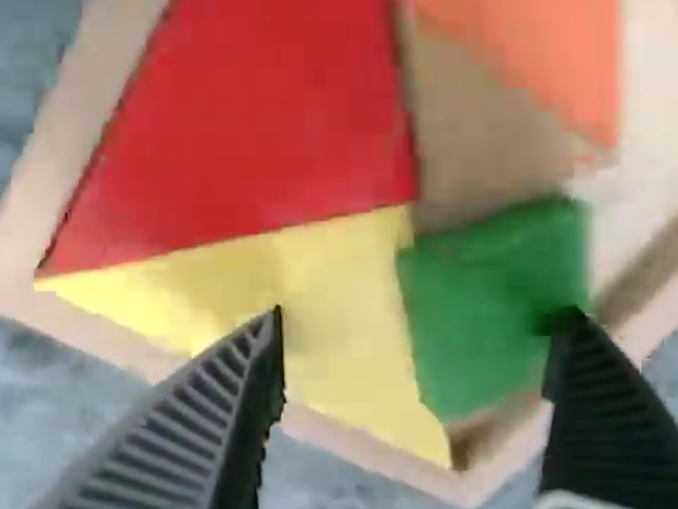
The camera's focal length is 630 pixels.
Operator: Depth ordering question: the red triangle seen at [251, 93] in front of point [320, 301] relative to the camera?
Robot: Yep.
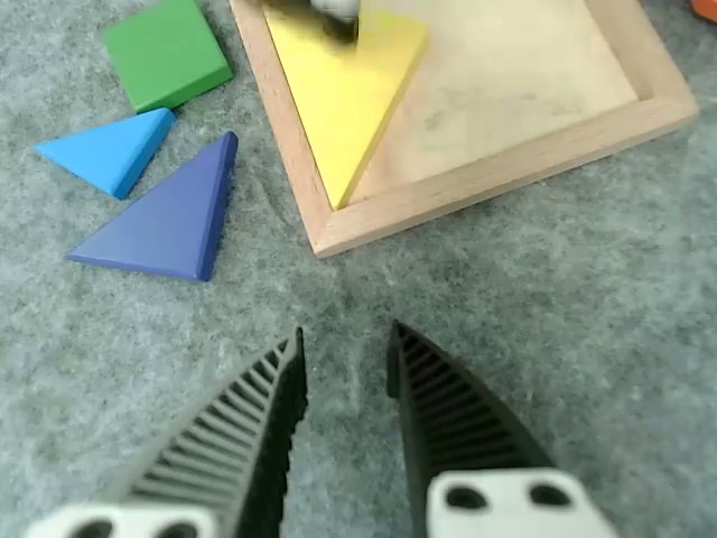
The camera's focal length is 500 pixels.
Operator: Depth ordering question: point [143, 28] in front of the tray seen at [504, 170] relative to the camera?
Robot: Nope.
